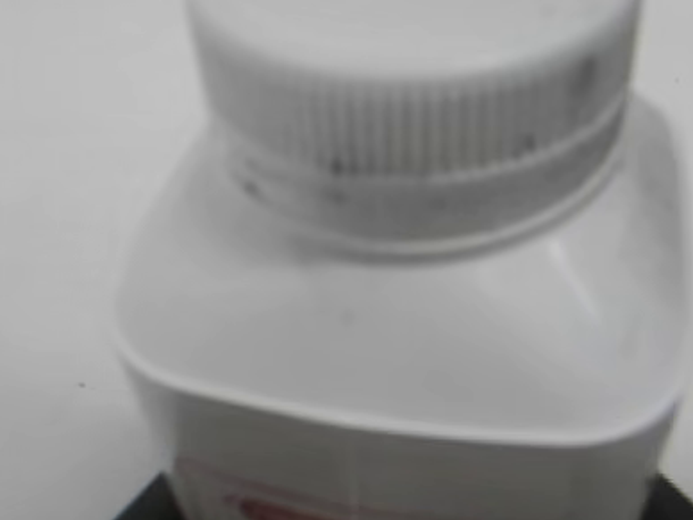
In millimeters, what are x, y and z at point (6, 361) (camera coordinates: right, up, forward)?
(-72, -22, 190)

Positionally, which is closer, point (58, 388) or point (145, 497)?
point (145, 497)

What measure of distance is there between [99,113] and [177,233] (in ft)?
0.19

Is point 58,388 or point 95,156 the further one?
point 95,156

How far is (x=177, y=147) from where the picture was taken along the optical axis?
23.9 centimetres

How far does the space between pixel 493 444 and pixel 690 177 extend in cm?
17.1

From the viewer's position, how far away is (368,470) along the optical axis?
80mm

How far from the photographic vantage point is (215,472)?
0.09m

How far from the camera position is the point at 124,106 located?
0.25 metres

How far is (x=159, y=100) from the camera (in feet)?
0.83

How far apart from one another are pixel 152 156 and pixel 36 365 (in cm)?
7.0

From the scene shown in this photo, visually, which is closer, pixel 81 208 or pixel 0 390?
pixel 0 390

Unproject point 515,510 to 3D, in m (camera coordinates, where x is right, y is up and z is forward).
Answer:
(0.016, -0.023, 0.080)

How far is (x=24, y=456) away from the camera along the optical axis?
174 millimetres

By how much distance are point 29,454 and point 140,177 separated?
0.269 feet

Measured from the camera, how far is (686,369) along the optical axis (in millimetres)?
183

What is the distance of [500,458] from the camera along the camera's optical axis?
0.250 feet
